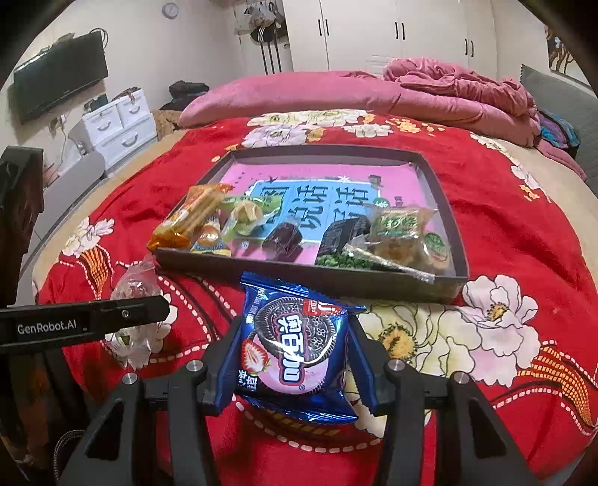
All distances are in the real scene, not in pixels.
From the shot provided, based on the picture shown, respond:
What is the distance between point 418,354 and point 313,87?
28.66 inches

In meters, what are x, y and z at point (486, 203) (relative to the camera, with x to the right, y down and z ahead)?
(0.245, -0.075, 0.214)

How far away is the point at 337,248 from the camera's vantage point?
18.5cm

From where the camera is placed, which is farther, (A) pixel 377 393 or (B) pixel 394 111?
(B) pixel 394 111

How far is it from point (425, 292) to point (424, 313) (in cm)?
1.6

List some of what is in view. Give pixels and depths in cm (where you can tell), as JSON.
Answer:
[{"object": "pink quilt", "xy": [449, 90]}, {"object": "blue cookie packet", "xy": [295, 348], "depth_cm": 9.5}, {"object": "green-wrapped sweet", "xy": [247, 217], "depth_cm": 21.7}, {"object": "shallow dark tray", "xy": [310, 273], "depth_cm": 16.9}, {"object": "orange snack bag", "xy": [187, 221], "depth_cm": 19.8}]

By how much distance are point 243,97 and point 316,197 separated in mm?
590

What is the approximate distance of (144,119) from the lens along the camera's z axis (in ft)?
3.663

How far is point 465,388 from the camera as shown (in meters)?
0.055

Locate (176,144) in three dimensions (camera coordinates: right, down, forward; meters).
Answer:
(-0.312, -0.304, 0.482)

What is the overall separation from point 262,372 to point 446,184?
0.318 meters

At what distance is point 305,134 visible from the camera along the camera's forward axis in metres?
0.385

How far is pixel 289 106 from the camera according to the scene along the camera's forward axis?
0.552 meters

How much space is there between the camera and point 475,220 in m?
0.208

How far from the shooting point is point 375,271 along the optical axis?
6.05 inches

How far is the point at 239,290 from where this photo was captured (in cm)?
19.1

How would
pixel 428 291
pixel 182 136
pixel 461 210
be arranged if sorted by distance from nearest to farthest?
pixel 428 291
pixel 461 210
pixel 182 136

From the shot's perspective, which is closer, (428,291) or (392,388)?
(392,388)
